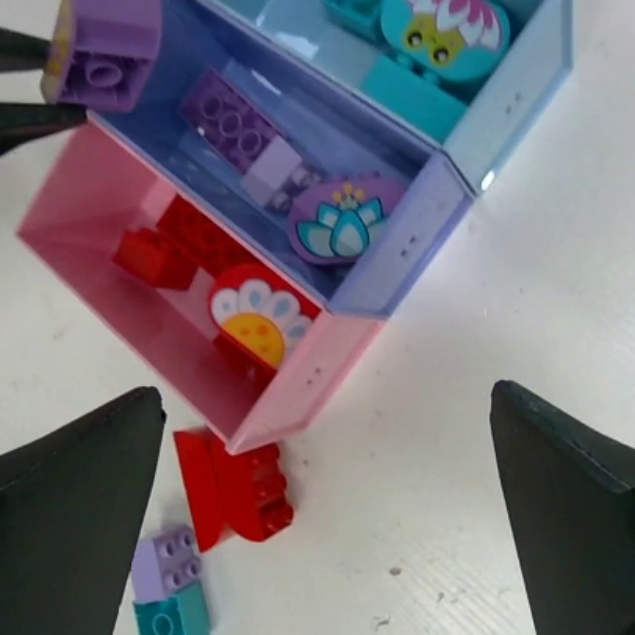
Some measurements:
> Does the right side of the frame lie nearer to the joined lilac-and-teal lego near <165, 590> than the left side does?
No
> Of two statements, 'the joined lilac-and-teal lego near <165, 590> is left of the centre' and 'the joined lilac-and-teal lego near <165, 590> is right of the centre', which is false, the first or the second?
The second
